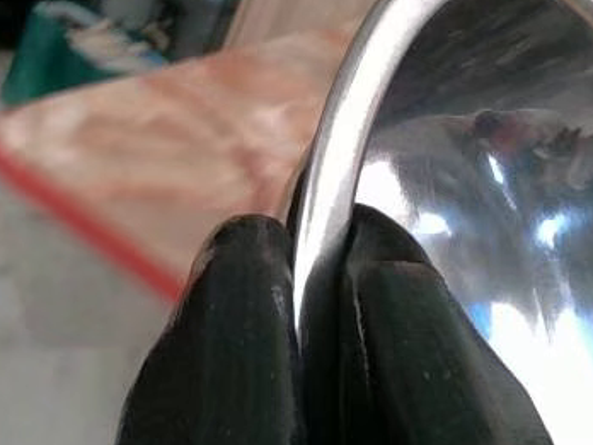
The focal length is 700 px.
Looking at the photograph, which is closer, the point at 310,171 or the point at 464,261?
the point at 310,171

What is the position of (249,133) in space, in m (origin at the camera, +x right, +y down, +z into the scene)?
(-0.031, -0.059, 0.460)

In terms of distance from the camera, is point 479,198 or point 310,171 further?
point 479,198

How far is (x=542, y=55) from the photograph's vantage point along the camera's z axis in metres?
0.16

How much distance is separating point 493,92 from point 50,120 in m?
0.25

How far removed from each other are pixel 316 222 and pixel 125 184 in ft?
0.89

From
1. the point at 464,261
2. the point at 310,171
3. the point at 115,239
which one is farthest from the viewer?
the point at 115,239

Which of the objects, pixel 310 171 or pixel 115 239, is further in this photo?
pixel 115 239

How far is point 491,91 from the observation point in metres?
0.17

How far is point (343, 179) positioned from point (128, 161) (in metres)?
0.29

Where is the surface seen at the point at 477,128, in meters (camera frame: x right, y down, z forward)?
(0.044, -0.023, 0.171)

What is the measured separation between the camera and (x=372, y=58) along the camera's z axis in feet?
0.30

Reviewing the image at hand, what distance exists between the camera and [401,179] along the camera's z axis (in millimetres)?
159

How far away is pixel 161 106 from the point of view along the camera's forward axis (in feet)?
1.41

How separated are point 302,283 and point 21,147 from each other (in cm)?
28.4

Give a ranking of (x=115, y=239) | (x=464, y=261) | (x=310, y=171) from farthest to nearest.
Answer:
1. (x=115, y=239)
2. (x=464, y=261)
3. (x=310, y=171)

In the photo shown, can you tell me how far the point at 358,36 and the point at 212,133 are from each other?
34.6cm

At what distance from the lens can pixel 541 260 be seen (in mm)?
189

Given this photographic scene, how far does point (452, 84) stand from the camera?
156 mm

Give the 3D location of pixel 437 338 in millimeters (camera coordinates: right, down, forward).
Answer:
(13, 11, 68)

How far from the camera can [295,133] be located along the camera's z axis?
495 millimetres

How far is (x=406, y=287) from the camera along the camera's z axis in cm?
7.3

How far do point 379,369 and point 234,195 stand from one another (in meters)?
0.32
